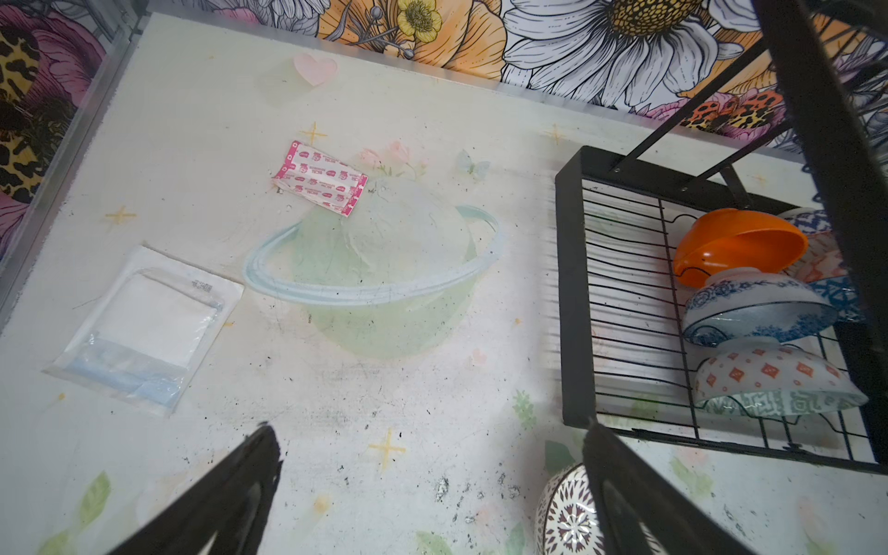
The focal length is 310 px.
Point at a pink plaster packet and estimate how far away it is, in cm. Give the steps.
Pixel: (312, 174)
Opposite edges: (284, 161), (358, 198)
Size in the image = sqrt((358 - 284)^2 + (198 - 161)^2) = 83 px
True size: about 8.8 cm
Distance = focal length * true size / size in the image = 310 * 8.8 / 83 = 32.9 cm
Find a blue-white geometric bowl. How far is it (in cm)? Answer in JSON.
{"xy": [747, 303], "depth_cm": 29.8}
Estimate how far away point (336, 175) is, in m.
0.35
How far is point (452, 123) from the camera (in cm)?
41.3
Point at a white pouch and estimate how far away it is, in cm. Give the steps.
Pixel: (134, 353)
Opposite edges: (98, 301), (200, 362)
Size in the image = sqrt((200 - 98)^2 + (362 - 301)^2) = 119 px
True size: about 9.9 cm
Distance = focal length * true size / size in the image = 310 * 9.9 / 119 = 25.8 cm
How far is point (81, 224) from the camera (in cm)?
28.4
